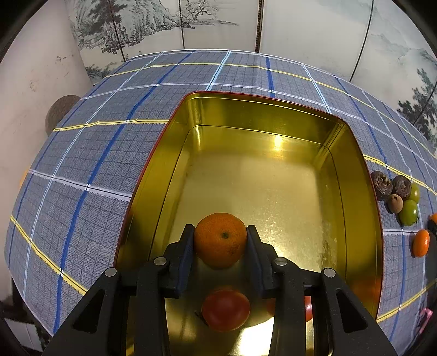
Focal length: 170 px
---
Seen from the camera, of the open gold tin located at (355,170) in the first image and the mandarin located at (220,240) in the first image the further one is the open gold tin.
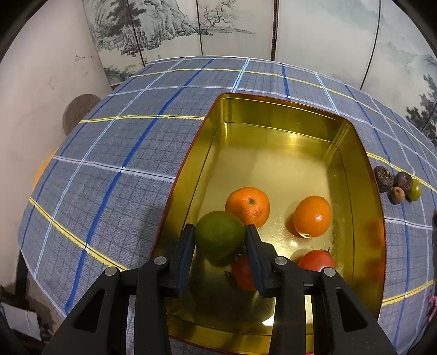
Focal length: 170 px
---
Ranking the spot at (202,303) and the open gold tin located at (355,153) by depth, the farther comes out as the open gold tin located at (355,153).
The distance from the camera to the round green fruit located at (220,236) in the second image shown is 102 mm.
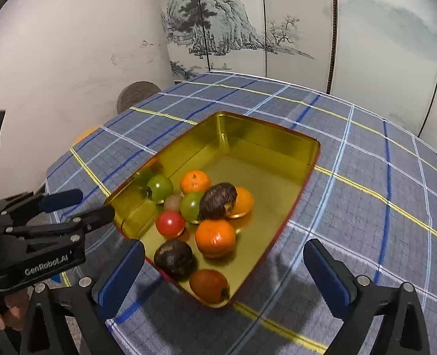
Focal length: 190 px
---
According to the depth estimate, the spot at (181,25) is 1148 mm from the camera.
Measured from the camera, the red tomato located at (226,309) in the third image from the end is 81 mm away.
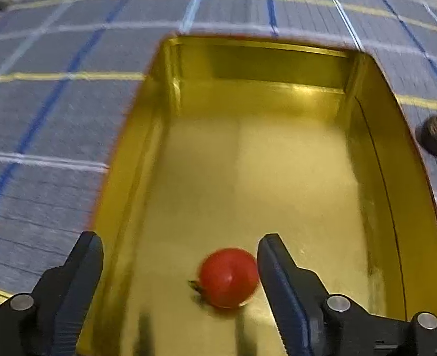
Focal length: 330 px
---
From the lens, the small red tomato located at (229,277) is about 150 mm away.
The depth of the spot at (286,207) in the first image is 141 mm.
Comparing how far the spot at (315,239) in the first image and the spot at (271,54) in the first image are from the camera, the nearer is the spot at (315,239) in the first image.
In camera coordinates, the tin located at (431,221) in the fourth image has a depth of 147 mm.
